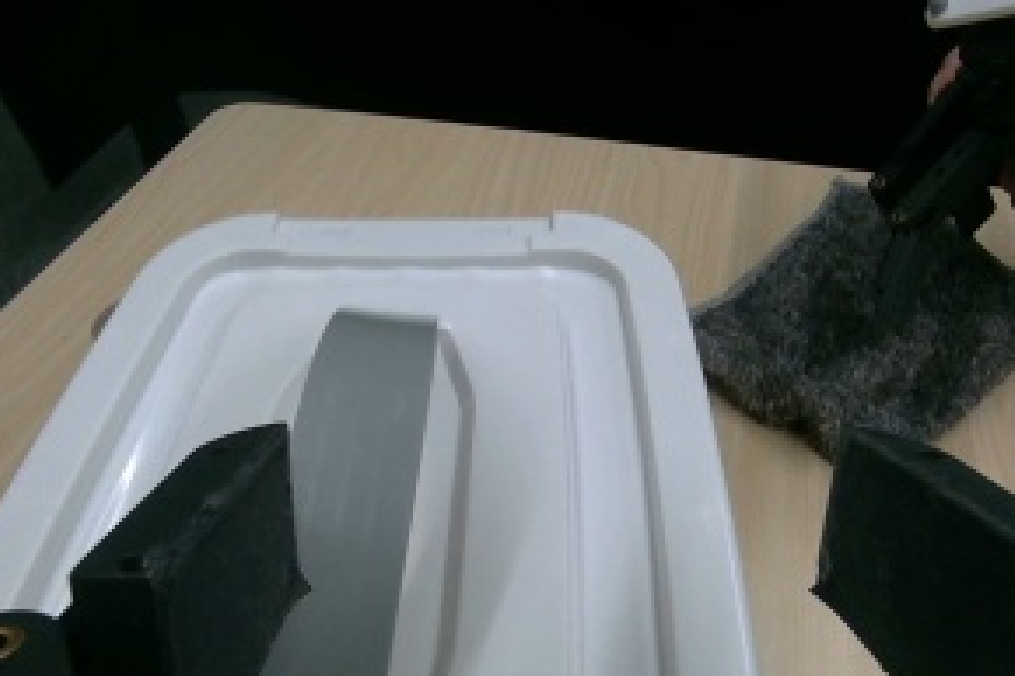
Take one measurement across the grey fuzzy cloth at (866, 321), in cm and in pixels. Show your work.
Real span ≈ 12.7 cm
Edge pixels: (791, 239), (957, 420)
Span in pixels = sqrt((957 - 791)^2 + (420 - 239)^2) = 246 px
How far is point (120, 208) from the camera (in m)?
0.504
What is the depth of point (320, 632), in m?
0.134
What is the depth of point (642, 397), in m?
0.196
